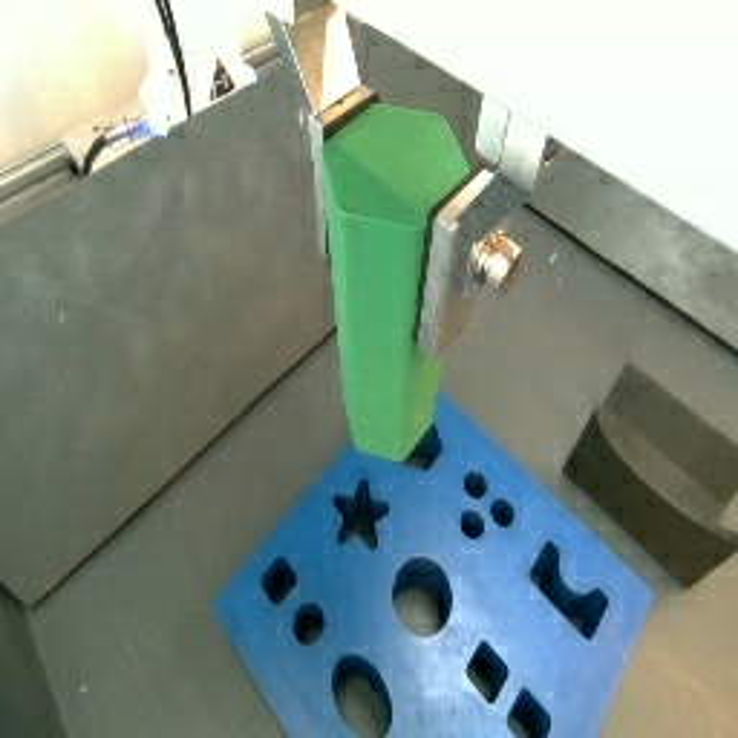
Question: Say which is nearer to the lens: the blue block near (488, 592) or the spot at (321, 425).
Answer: blue block near (488, 592)

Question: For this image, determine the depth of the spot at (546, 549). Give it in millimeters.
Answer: 359

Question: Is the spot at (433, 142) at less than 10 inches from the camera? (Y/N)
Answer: Y

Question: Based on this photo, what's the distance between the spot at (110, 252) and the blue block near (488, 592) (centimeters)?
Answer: 36.6

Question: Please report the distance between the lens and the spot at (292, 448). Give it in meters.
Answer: 0.451

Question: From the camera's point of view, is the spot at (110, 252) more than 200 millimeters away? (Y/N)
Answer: Y

